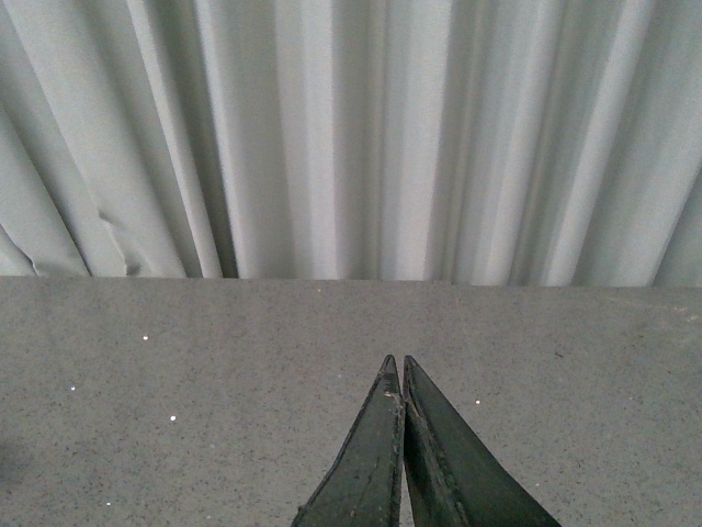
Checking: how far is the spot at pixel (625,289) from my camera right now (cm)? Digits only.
63.8
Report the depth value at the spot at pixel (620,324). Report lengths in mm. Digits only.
567
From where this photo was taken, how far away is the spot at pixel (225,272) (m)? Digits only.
0.716
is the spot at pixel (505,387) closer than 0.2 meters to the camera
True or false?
false
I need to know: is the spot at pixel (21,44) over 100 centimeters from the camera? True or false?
false
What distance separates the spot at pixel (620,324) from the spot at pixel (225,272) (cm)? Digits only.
58.2
